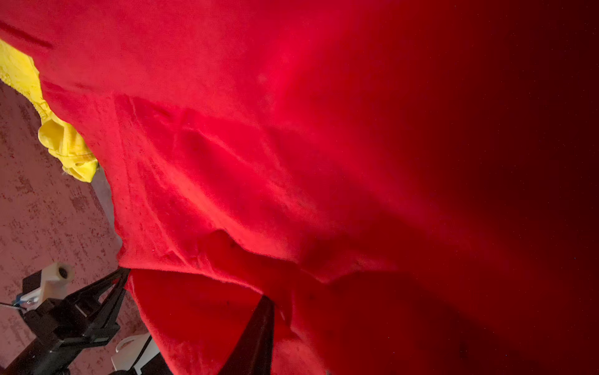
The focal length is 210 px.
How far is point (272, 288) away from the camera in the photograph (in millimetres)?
95

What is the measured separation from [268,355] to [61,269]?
49.8 cm

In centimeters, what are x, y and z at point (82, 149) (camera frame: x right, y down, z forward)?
(-32.9, -4.8, 32.2)

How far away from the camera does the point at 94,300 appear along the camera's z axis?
0.33 m

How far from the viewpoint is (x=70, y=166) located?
1.120 ft

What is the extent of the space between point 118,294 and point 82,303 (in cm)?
4.4

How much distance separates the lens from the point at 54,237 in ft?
1.79

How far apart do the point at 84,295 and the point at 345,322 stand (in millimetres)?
441

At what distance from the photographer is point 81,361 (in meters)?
0.55

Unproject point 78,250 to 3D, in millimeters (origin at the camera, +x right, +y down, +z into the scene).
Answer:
(-595, 173, 572)

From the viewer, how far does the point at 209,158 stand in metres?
0.08

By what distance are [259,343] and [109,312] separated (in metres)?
0.41

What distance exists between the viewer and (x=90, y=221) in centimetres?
59.7

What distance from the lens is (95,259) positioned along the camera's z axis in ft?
1.95

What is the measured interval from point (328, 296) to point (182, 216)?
8.2 cm

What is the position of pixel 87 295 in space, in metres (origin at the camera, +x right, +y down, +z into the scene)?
(-0.328, 0.167, 0.330)

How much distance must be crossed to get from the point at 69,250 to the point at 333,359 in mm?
805

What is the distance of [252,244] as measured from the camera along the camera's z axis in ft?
0.30
